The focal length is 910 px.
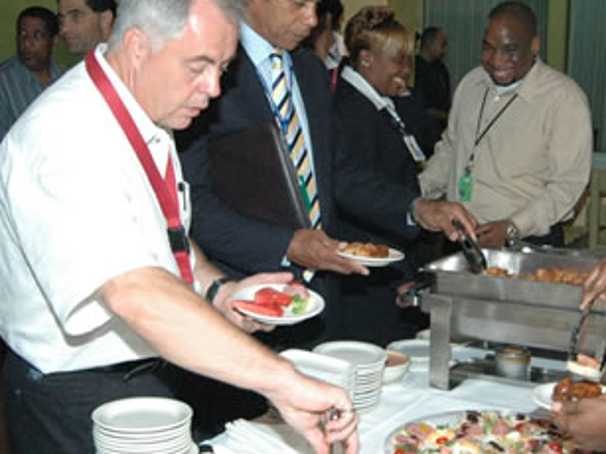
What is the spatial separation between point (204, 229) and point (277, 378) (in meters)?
0.94

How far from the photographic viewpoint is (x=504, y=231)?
274 centimetres

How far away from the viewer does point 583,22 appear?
31.6 feet

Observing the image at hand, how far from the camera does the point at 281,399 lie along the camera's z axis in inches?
49.0

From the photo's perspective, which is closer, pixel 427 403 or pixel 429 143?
pixel 427 403

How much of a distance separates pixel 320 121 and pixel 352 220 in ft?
2.04

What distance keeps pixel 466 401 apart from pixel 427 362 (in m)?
0.22

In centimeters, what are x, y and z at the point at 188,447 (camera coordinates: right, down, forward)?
(-17, 33, 140)

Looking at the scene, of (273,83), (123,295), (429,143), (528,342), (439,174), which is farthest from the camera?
(429,143)

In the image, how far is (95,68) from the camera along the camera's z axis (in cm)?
142

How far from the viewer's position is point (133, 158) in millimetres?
1396

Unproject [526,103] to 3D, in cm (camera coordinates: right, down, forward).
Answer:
(79, -44, 317)

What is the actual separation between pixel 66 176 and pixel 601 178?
5.41 metres

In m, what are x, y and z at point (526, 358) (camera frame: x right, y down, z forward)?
(0.48, 0.28, 1.94)

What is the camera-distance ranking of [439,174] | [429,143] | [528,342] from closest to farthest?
[528,342] < [439,174] < [429,143]

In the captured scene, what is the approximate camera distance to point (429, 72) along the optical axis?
6.60 m

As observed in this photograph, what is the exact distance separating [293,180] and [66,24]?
1.97 m

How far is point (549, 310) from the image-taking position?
1780 millimetres

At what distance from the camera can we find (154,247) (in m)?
1.39

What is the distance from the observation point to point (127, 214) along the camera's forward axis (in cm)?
129

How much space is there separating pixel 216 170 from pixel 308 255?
33 centimetres

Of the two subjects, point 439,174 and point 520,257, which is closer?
point 520,257

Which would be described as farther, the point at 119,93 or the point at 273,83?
the point at 273,83
